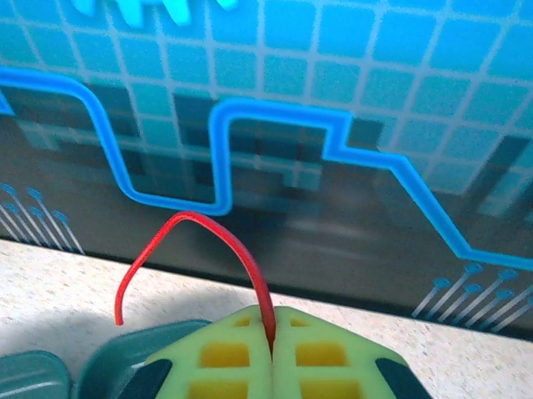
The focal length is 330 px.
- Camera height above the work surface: 434mm.
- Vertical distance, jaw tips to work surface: 342mm.
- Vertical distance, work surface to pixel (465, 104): 313mm.
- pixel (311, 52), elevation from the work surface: 336mm.
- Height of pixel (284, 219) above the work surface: 154mm.
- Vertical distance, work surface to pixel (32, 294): 0mm.
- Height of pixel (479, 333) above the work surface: 0mm.
